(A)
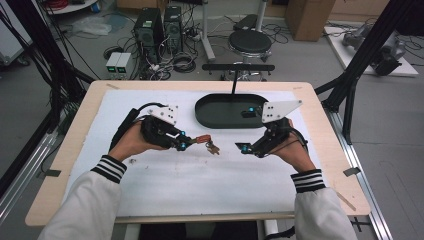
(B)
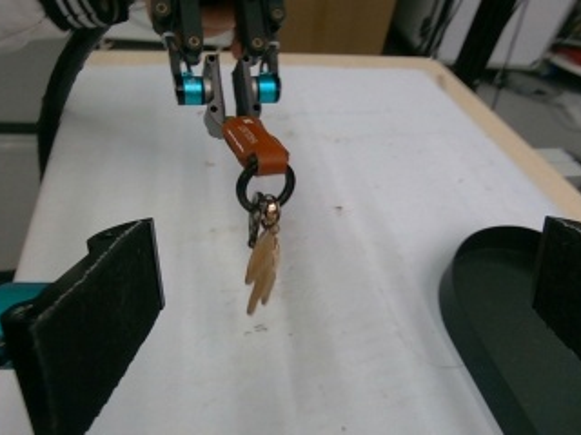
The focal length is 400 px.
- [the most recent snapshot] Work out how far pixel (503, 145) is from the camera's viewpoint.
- Maybe 0.527 m.
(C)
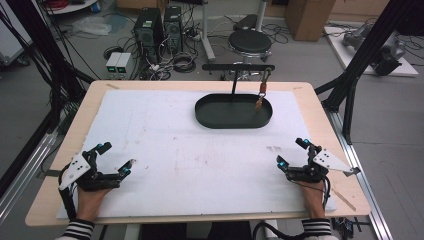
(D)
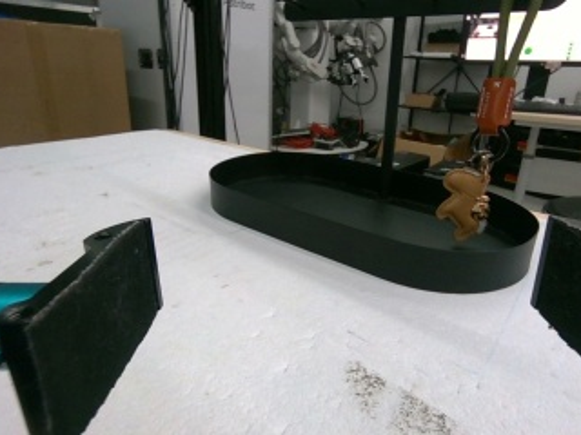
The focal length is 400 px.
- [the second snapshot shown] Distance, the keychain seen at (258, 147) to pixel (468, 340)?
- ~0.201 m
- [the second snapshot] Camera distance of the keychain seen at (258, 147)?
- Estimated at 0.166 m.
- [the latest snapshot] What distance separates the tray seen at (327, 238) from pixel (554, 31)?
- About 1.632 m, straight-line.
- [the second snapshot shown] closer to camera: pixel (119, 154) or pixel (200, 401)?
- It's pixel (200, 401).
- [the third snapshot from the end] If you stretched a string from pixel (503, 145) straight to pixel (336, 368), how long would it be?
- Around 0.423 m, point to point.
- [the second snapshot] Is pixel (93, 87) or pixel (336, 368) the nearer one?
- Pixel (336, 368), it seems.
